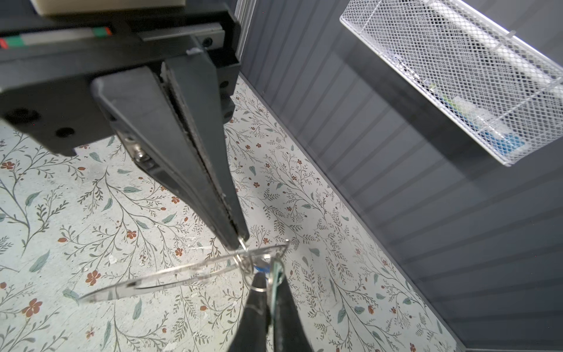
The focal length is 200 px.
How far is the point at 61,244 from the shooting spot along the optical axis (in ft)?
1.029

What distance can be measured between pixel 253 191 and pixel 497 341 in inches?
27.09

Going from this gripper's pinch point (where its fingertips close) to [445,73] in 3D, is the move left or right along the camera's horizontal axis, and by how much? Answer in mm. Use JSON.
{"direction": "right", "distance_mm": 304}

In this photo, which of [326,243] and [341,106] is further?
[341,106]

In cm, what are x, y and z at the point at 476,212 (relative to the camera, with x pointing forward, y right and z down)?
(44.2, 46.0, 8.7)

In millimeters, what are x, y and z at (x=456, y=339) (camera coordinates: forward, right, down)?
(527, 496, 420)

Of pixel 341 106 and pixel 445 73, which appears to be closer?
pixel 445 73

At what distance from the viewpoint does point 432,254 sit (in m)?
0.531

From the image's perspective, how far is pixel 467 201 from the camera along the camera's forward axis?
447mm

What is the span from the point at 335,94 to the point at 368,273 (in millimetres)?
481

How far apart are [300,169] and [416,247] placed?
0.386m

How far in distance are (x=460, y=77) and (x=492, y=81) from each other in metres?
0.040

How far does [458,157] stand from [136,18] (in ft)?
1.942

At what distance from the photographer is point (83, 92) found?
72mm

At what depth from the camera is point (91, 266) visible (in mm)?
314

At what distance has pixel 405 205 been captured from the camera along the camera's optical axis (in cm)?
54.4

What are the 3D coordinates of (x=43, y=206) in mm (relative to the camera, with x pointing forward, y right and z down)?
(331, -382, 56)

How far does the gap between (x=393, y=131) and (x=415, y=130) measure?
0.157ft

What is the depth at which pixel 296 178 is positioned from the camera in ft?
2.005

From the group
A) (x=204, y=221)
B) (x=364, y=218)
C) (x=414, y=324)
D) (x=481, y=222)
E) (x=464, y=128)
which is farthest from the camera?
(x=364, y=218)

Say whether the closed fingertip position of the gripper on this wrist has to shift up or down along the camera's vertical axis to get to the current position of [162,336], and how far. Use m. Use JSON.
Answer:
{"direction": "down", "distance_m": 0.186}

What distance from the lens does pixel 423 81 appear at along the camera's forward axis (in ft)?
1.174

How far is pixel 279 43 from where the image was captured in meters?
0.692

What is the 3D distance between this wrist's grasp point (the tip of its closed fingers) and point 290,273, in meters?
0.380

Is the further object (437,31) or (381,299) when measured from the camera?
(381,299)

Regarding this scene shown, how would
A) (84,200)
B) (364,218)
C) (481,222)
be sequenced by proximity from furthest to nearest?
1. (364,218)
2. (481,222)
3. (84,200)

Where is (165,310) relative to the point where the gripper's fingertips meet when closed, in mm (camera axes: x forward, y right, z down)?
(225, -169, 160)
